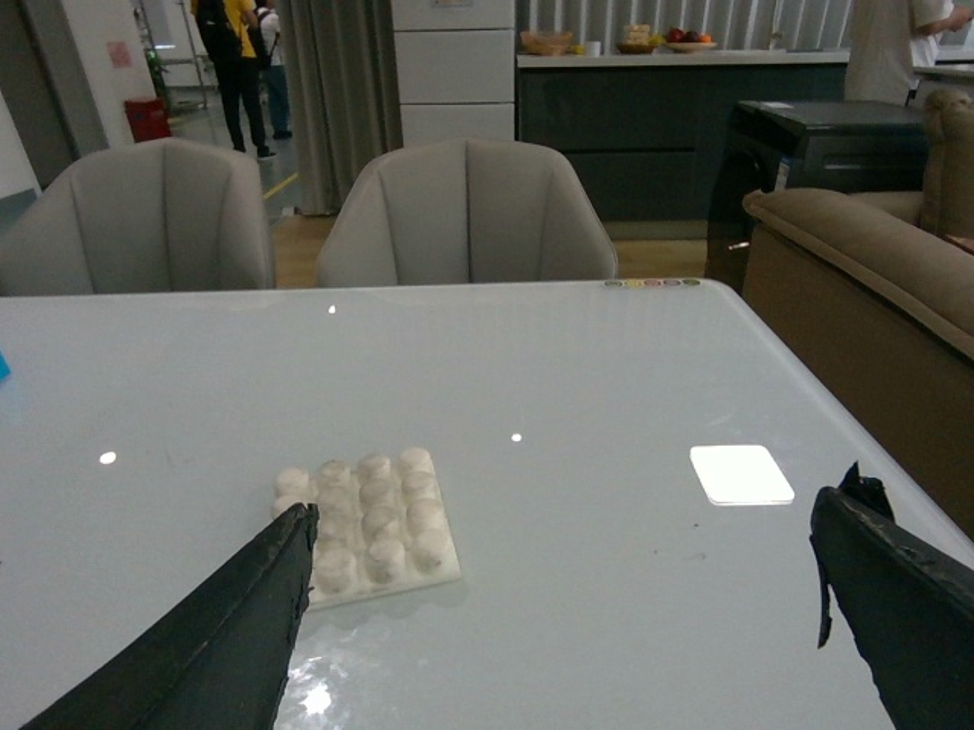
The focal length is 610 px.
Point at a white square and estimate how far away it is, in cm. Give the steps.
Pixel: (738, 475)
Edge pixels: (697, 476), (783, 476)
Span in the image = 783 - 697 = 86 px
Real span ≈ 7.3 cm
Depth = focal length * real span / span in the image = 610 * 7.3 / 86 = 51.8 cm
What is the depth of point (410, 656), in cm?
37.0
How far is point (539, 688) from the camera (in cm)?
35.3
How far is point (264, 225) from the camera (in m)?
0.981
